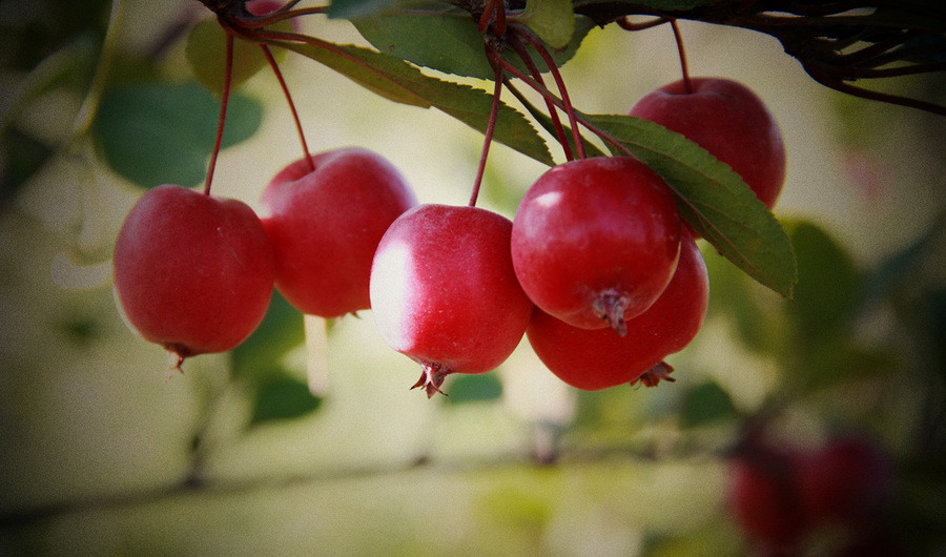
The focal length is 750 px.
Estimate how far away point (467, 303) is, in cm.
10.3
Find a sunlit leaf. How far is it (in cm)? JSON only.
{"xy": [426, 91], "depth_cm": 12.2}
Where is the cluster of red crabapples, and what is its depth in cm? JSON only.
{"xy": [455, 258], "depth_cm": 10.4}
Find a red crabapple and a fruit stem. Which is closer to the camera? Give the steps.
Red crabapple: at (449, 291), depth ~ 10.3 cm
Fruit stem: at (223, 108), depth ~ 14.3 cm
Comparison: 10.3 < 14.3
Closer: red crabapple
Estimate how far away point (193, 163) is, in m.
0.20
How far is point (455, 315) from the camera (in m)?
0.10
